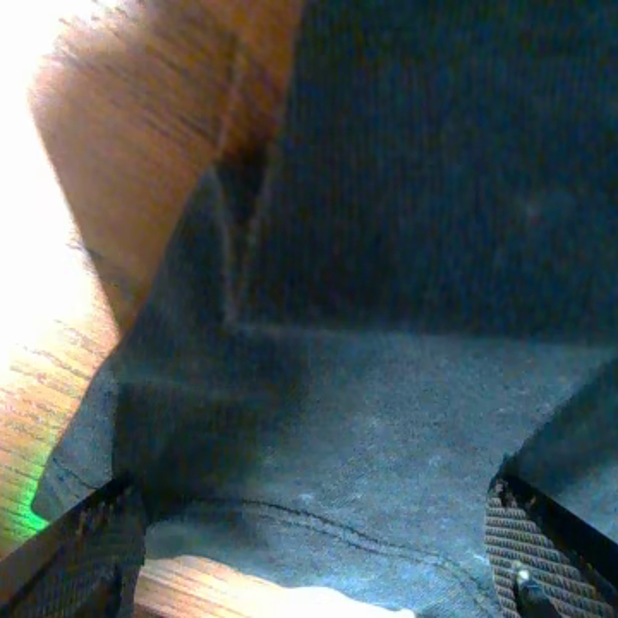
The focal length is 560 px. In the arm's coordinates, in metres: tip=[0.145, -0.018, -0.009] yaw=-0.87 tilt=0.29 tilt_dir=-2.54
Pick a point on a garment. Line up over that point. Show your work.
Garment: at (538, 232)
Where the gripper would land: (309, 478)
Offset right in the image ≈ 0.024 m
Offset up in the image ≈ 0.056 m
Image right, in the arm's axes = (cos(yaw), sin(yaw)) = (cos(-0.87), sin(-0.87)) = (0.645, -0.764)
Image up, in the arm's axes = (-sin(yaw), cos(yaw)) = (0.764, 0.645)
Move = offset right × image right + offset up × image up = 0.024 × (0.645, -0.764) + 0.056 × (0.764, 0.645) = (0.058, 0.018) m
New position = tip + move = (0.145, -0.018) + (0.058, 0.018) = (0.203, 0.000) m
Length of the move = √(0.058² + 0.018²) = 0.061 m
Lined up before the move (within 0.02 m)? 0.061 ≥ 0.02, so no
